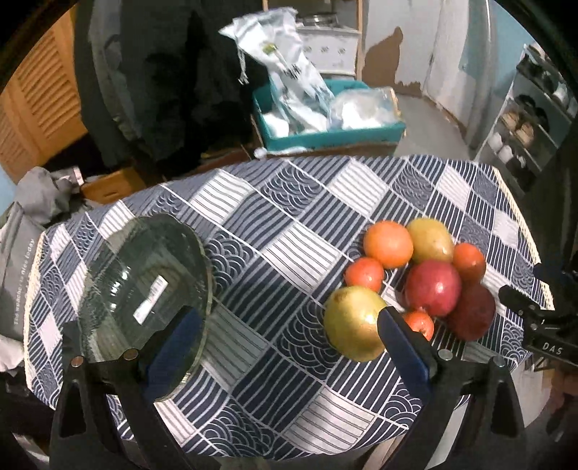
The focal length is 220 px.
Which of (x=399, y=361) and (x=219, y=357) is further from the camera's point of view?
(x=219, y=357)

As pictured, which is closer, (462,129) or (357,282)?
(357,282)

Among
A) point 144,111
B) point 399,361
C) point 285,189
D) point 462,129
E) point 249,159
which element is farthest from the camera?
point 462,129

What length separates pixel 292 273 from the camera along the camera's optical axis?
257 mm

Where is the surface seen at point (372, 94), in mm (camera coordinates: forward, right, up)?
(405, 199, 349)

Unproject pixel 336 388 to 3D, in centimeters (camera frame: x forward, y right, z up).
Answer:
(19.5, 5.2, -15.3)

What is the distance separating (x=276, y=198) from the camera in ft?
1.00

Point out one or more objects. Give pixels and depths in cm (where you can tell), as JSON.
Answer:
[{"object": "red apple", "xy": [434, 287], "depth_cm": 19.6}, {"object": "wooden louvred door", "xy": [36, 101]}, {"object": "checked tablecloth", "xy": [282, 224], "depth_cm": 28.7}, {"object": "shoe rack", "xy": [535, 119]}, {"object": "clear glass bowl", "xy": [145, 286]}, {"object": "yellow-green mango", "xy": [352, 324], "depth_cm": 18.1}]

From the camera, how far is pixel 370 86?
1.27 meters

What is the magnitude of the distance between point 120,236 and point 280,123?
0.43 meters

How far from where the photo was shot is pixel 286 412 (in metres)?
0.18

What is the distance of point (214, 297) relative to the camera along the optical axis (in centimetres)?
24.1

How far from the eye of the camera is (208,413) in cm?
18.0

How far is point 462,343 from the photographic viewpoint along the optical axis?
0.666ft

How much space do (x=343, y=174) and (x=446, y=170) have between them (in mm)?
221

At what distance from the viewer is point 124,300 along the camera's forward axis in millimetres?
256

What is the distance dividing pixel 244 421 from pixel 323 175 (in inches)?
13.35

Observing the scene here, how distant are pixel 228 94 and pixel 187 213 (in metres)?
0.35
